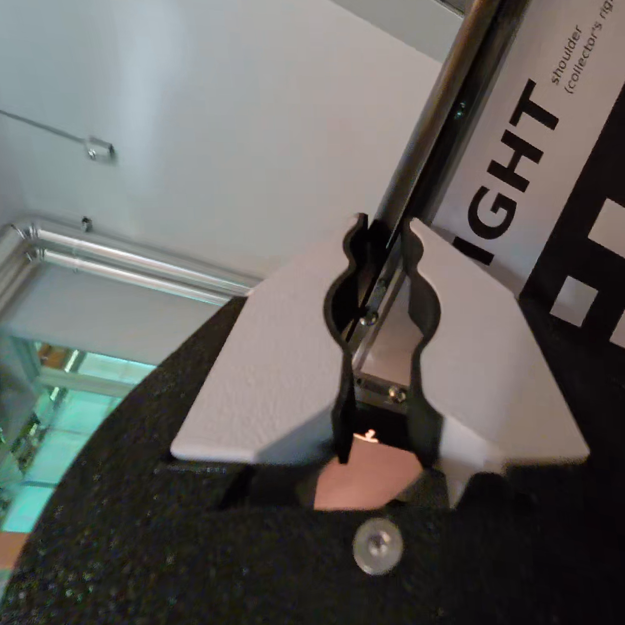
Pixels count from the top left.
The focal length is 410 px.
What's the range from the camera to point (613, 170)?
About 0.14 metres
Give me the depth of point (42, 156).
About 2.78 metres
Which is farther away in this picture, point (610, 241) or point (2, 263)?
Point (2, 263)
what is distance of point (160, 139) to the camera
About 2.52 metres
